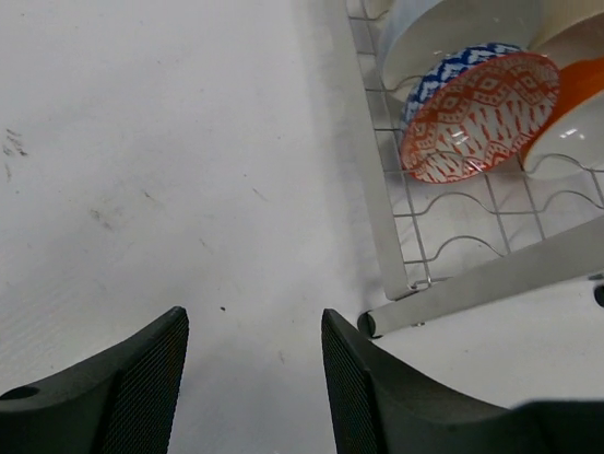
The white bowl at 423,32 lies roughly 28cm from the fingertips.
